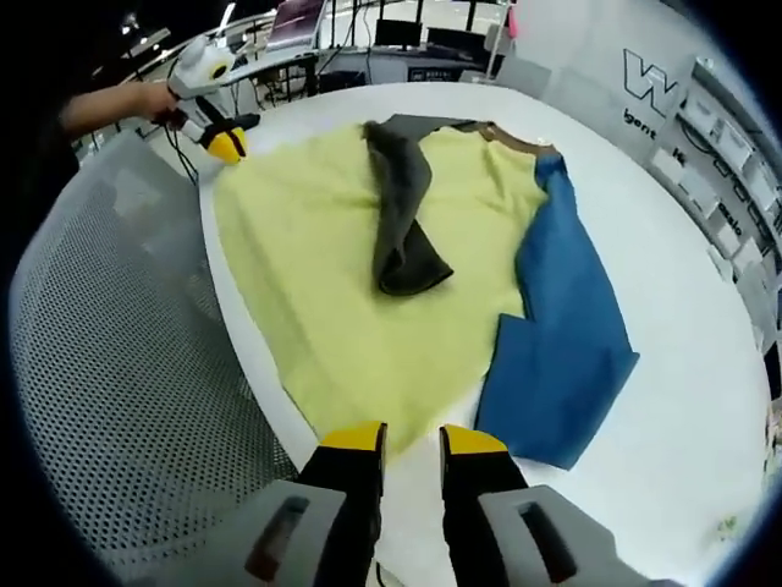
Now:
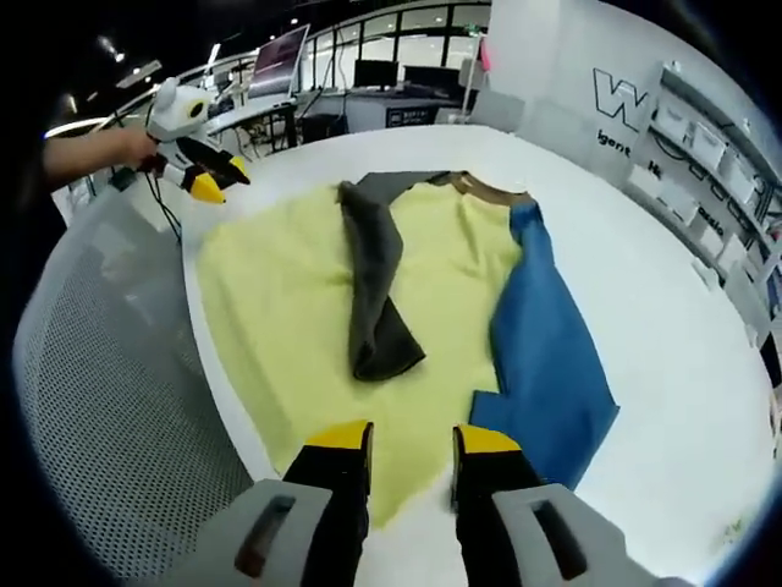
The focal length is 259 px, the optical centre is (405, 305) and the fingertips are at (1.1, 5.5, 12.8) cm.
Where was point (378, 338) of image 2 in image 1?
[407, 249]
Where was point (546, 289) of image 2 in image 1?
[569, 233]
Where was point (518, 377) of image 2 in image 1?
[544, 306]
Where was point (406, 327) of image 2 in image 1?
[432, 247]
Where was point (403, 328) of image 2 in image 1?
[430, 248]
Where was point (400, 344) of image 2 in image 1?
[425, 265]
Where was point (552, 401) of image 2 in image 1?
[575, 336]
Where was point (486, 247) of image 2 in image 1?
[512, 189]
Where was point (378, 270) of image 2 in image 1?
[404, 194]
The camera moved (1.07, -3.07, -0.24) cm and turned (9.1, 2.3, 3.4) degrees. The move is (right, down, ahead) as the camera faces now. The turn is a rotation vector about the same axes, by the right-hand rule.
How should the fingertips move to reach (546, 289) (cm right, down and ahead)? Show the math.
Match in image 1: (569, 233)
Lens distortion: too large to triangulate
Depth by eye ≈ 22.5 cm
Right of the camera ≈ 13.8 cm
Down from the camera ≈ -1.6 cm
From the fingertips = (right, down, depth) − fingertips = (13.8, -1.6, 22.5) − (1.1, 5.5, 12.8) = (12.7, -7.1, 9.7) cm
Would closing now pinch that exact spot? no
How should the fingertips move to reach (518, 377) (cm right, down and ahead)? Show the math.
Match in image 1: (544, 306)
Lens distortion: too large to triangulate
Depth by eye ≈ 17.3 cm
Right of the camera ≈ 8.4 cm
Down from the camera ≈ 5.3 cm
From the fingertips = (right, down, depth) − fingertips = (8.4, 5.3, 17.3) − (1.1, 5.5, 12.8) = (7.3, -0.2, 4.5) cm
Would closing now pinch that exact spot? no
